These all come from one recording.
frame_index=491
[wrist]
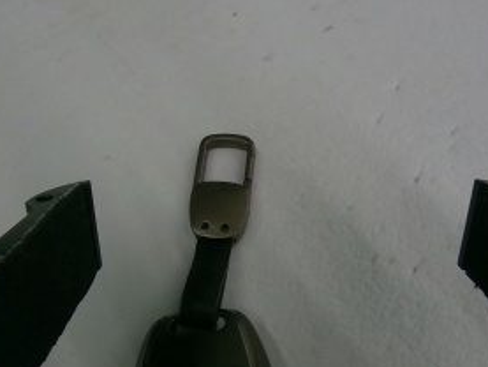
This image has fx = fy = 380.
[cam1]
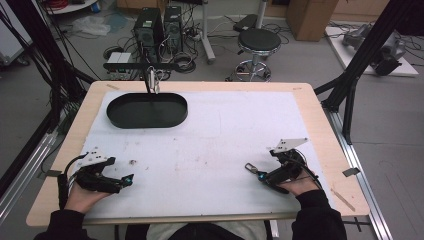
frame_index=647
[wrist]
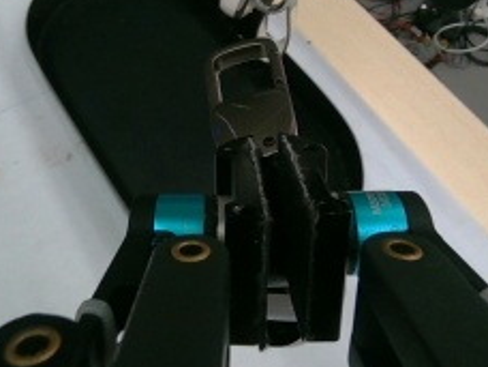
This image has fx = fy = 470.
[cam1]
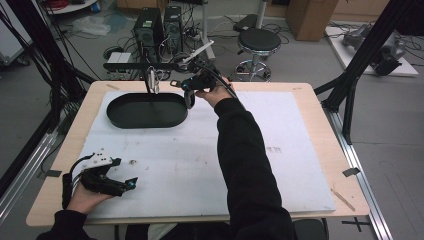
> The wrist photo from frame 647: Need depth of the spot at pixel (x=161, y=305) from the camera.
About 6.2 cm from the camera.
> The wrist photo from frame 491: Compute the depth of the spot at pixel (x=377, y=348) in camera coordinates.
Somewhere near 11.8 cm.
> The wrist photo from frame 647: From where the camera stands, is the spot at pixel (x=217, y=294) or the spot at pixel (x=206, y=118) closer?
The spot at pixel (x=217, y=294) sits closer.
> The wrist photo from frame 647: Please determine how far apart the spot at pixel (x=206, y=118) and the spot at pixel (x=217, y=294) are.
About 27.8 cm apart.
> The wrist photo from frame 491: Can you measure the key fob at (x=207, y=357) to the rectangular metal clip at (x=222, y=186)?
Just about 5.6 cm.
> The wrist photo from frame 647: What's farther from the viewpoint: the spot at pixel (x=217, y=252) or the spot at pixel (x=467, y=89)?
The spot at pixel (x=467, y=89), it's more distant.
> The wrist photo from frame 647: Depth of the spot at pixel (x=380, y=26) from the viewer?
That's 41.9 cm.
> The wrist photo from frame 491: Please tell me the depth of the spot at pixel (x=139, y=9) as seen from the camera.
18.3 cm or so.
